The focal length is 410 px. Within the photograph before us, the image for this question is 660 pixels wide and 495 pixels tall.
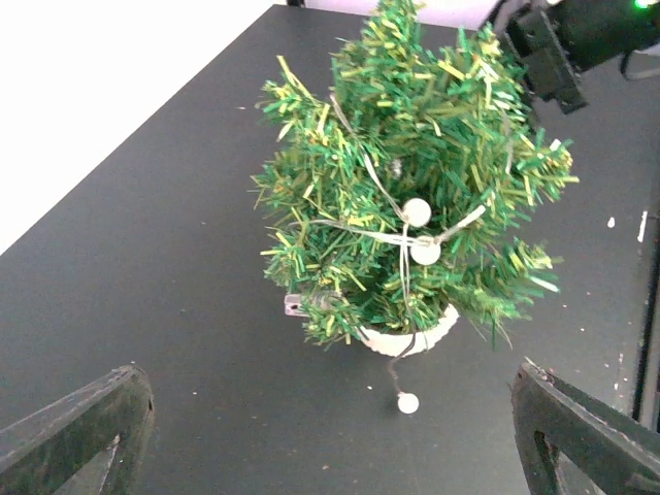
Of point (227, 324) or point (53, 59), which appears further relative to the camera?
point (53, 59)

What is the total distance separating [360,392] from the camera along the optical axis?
37.2 cm

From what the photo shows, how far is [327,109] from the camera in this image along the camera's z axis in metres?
0.194

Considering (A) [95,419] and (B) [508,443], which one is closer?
(A) [95,419]

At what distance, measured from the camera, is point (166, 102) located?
2.216 ft

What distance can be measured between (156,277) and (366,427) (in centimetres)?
29.3

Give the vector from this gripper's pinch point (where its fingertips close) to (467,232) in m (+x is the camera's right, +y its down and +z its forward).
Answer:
(0.068, -0.042, 0.110)

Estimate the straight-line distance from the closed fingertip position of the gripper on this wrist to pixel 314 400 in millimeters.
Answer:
298

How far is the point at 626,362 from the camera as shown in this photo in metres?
0.358

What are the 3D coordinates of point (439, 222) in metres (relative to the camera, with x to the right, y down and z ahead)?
(0.055, -0.014, 0.207)

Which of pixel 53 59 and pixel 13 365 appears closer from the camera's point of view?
pixel 13 365

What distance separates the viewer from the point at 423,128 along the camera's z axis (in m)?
0.185

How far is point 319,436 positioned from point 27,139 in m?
0.515

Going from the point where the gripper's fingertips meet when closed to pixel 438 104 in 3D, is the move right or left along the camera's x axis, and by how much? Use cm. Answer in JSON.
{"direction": "right", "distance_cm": 4.7}

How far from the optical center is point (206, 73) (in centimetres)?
70.8

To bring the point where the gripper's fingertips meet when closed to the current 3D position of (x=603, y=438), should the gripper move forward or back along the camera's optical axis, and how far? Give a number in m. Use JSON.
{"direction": "back", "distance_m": 0.032}

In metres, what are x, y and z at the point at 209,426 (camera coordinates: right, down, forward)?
(-0.112, 0.163, 0.372)

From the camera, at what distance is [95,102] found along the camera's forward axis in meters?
0.578

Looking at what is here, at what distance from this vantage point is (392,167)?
0.667 feet

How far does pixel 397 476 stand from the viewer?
0.330 meters

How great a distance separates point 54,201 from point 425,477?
59.2cm

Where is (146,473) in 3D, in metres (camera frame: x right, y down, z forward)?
(-0.164, 0.199, 0.356)

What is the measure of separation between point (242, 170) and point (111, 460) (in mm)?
505

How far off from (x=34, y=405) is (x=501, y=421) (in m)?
0.451

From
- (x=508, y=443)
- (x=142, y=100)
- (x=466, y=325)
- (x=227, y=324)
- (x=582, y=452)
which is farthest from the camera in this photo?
(x=142, y=100)

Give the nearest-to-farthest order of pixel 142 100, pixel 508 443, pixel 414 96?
pixel 414 96, pixel 508 443, pixel 142 100

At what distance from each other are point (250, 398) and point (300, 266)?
0.221m
